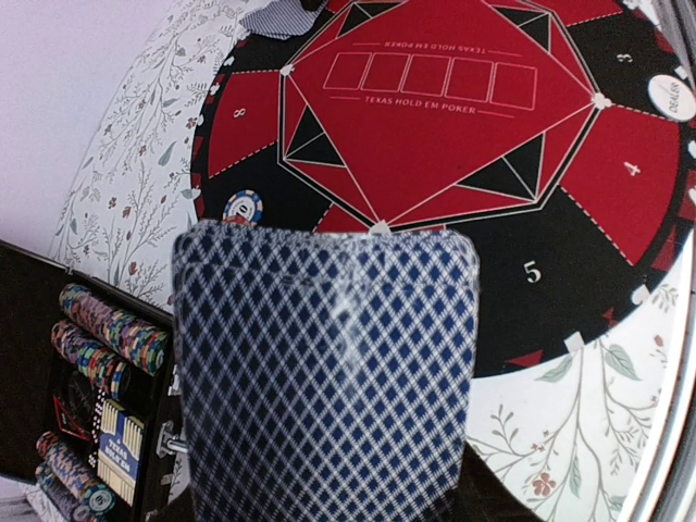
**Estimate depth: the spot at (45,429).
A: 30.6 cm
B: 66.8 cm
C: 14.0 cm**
A: 30.6 cm

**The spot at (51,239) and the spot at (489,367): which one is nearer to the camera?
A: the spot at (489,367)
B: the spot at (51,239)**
A: the spot at (489,367)

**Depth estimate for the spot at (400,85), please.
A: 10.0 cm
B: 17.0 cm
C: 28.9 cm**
C: 28.9 cm

